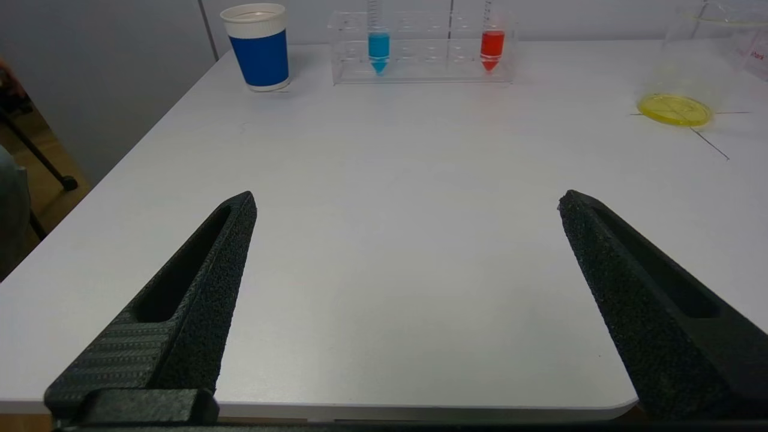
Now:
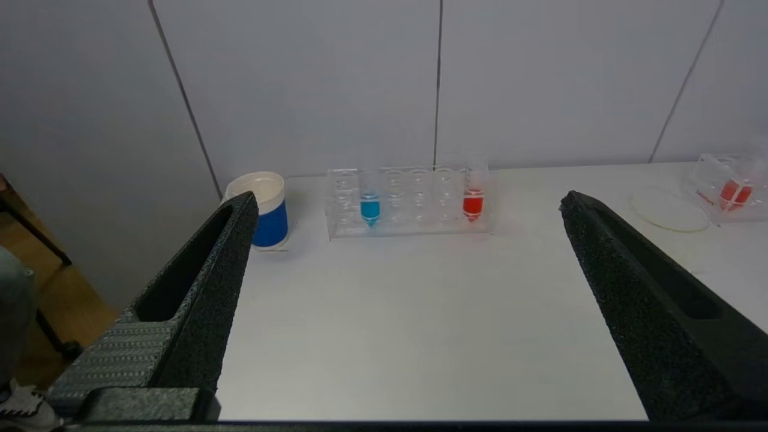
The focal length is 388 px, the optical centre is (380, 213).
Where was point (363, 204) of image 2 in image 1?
[372, 40]
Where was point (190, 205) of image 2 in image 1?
[187, 83]
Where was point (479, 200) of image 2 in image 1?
[499, 40]
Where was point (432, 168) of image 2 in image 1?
[447, 34]
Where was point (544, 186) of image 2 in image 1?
[569, 50]
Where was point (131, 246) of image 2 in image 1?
[126, 134]
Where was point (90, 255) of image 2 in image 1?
[84, 145]
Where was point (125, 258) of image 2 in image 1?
[120, 150]
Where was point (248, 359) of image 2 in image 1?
[238, 162]
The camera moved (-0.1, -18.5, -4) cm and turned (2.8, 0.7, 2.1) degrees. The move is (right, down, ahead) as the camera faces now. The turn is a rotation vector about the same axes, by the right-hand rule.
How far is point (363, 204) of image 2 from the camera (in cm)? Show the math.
Same point in image 1: (372, 40)
Lens distortion: small
Without the rotation = (372, 40) rotated by (-2.8, -0.7, -2.1) degrees = (362, 63)
Disparity in y = 63 - 204 = -141 px
Pixels from centre = 63 - 213 = -150 px
Depth = (focal length × move down - pixels from centre × move ahead) / disparity = (388 × (-18.5) - (-150) × (-4)) / (-141) = (-7178 - 600) / (-141) = -7778 / (-141) = 55.2 cm
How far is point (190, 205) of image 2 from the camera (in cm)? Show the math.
Same point in image 1: (187, 83)
Lens distortion: small
Without the rotation = (187, 83) rotated by (-2.8, -0.7, -2.1) degrees = (180, 110)
Disparity in y = 110 - 205 = -95 px
Pixels from centre = 110 - 213 = -103 px
Depth = (focal length × move down - pixels from centre × move ahead) / disparity = (388 × (-18.5) - (-103) × (-4)) / (-95) = (-7178 - 412) / (-95) = -7590 / (-95) = 79.9 cm
